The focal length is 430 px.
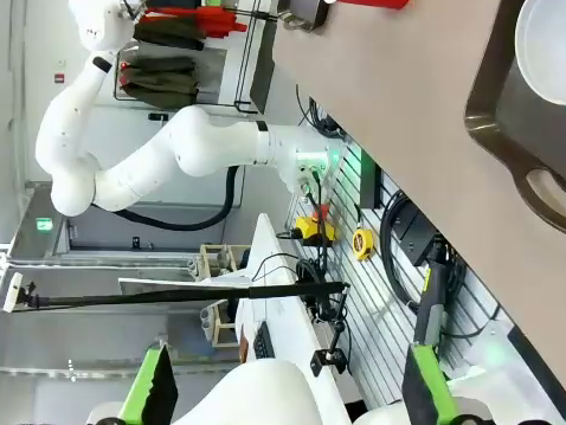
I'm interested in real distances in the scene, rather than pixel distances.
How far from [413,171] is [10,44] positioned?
13.364 ft

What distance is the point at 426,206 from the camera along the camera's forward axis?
0.47 m

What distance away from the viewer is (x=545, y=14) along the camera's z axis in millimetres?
297

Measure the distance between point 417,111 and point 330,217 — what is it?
475 mm

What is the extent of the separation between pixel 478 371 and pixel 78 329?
3234 millimetres

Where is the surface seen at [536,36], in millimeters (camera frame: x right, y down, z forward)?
(222, -158, 310)

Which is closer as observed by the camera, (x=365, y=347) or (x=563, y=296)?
(x=563, y=296)

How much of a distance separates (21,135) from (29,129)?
0.12 metres

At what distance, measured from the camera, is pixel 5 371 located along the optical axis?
2.63 metres

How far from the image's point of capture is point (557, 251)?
1.019 feet

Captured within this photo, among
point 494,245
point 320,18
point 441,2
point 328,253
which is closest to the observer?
point 494,245

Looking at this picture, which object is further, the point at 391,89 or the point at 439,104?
the point at 391,89

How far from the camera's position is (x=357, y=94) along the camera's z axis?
593 millimetres

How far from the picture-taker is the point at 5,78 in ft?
11.00

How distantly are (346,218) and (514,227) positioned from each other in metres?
0.53

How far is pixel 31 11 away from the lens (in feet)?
9.96

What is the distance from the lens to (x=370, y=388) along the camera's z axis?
800 mm

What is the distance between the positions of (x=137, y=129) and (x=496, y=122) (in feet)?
12.34

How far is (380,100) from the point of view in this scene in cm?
54.2

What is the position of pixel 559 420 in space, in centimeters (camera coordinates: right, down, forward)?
(34.2, 24.9, 40.4)

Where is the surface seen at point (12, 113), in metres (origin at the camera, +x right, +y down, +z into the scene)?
(-2.589, -0.995, 3.490)

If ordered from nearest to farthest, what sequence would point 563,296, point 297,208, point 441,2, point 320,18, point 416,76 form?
1. point 563,296
2. point 441,2
3. point 416,76
4. point 320,18
5. point 297,208

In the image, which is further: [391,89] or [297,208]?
[297,208]
